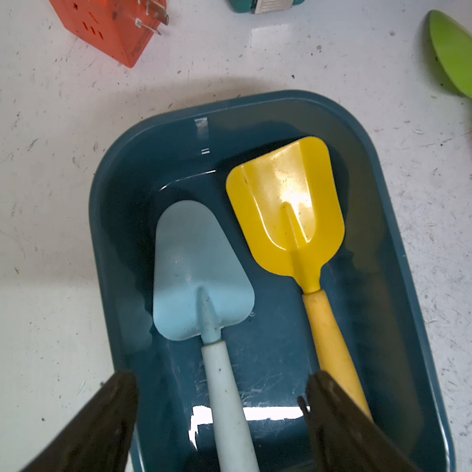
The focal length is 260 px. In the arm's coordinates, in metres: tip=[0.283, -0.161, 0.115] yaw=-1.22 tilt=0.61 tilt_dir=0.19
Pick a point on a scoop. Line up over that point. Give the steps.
Scoop: at (203, 294)
Spot straight below the gripper: (207, 329)
Offset right in the image ≈ -0.004 m
Offset up in the image ≈ 0.024 m
Image right, in the arm's axes = (cos(yaw), sin(yaw)) = (cos(-1.22), sin(-1.22)) = (0.344, -0.939)
Image up, in the arm's axes = (-sin(yaw), cos(yaw)) = (0.939, 0.344)
Move = offset right * image right + offset up * image up = -0.004 * (0.344, -0.939) + 0.024 * (0.939, 0.344) = (0.021, 0.012) m
Goal = tip + move = (0.283, -0.161) + (0.021, 0.012) = (0.304, -0.149) m
Distance to move = sqrt(0.021^2 + 0.012^2) = 0.024 m
Lined up before the move (within 0.02 m)? 0.024 >= 0.02, so no
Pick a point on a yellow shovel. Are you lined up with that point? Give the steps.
Yellow shovel: at (282, 187)
Spot straight below the gripper: (207, 329)
Offset right in the image ≈ 0.049 m
Offset up in the image ≈ 0.092 m
Image right, in the arm's axes = (cos(yaw), sin(yaw)) = (cos(-1.22), sin(-1.22)) = (0.344, -0.939)
Image up, in the arm's axes = (-sin(yaw), cos(yaw)) = (0.939, 0.344)
Move = offset right * image right + offset up * image up = 0.049 * (0.344, -0.939) + 0.092 * (0.939, 0.344) = (0.103, -0.014) m
Goal = tip + move = (0.283, -0.161) + (0.103, -0.014) = (0.386, -0.175) m
Distance to move = sqrt(0.103^2 + (-0.014)^2) = 0.104 m
Lined up (within 0.02 m)? 0.104 >= 0.02, so no
